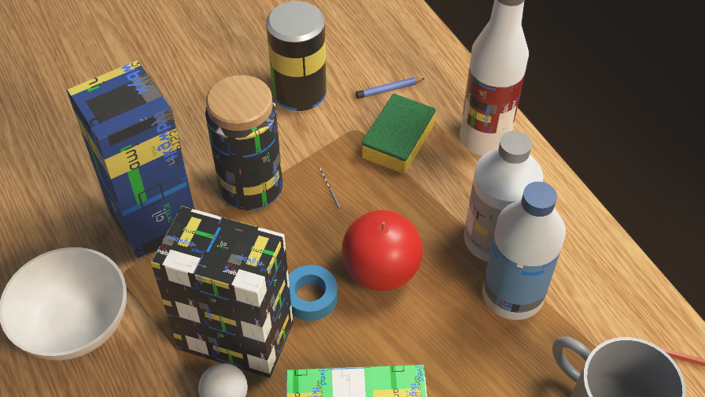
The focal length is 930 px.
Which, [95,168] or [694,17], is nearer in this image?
[95,168]

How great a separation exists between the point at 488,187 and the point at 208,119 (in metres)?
0.287

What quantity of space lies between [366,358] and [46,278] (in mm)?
337

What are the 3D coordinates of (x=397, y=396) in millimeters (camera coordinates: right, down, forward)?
(40, 176, 821)

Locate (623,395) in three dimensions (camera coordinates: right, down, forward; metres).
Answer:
(0.260, 0.189, 0.888)

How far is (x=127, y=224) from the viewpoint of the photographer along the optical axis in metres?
0.936

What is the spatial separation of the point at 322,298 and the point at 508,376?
199 millimetres

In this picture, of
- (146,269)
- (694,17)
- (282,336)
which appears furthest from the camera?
(694,17)

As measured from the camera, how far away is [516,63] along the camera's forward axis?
0.962 meters

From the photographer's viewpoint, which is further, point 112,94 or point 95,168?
point 95,168

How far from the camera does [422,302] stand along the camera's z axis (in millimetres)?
953

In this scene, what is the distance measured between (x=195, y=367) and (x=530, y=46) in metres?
0.878

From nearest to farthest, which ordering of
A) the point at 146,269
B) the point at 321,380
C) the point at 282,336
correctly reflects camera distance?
the point at 321,380 → the point at 282,336 → the point at 146,269

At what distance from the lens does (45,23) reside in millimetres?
1206

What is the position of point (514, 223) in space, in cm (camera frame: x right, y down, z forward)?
(14.9, 2.3, 84.6)

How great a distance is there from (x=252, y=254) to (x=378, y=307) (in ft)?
0.658

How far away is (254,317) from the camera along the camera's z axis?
2.656 ft

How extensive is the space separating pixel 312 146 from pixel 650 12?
50.5 cm

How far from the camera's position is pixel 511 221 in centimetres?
84.9

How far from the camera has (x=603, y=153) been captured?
146.5 centimetres

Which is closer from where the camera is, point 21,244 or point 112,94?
point 112,94

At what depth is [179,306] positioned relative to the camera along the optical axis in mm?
841

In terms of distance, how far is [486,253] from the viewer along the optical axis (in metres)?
0.972
